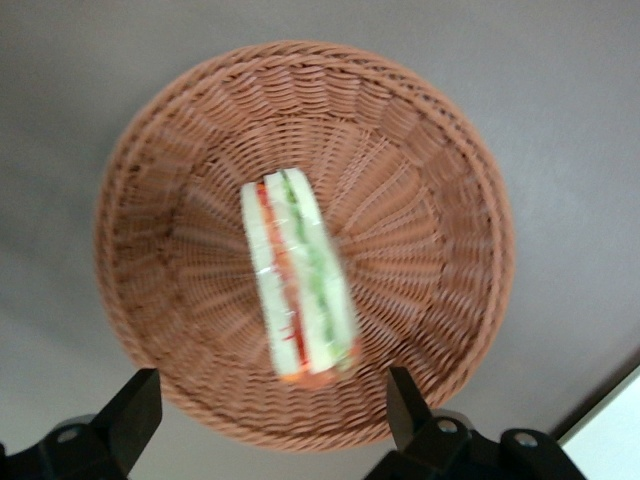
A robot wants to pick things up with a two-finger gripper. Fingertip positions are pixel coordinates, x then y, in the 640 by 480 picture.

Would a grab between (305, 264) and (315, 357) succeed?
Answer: No

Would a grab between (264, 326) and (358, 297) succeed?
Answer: Yes

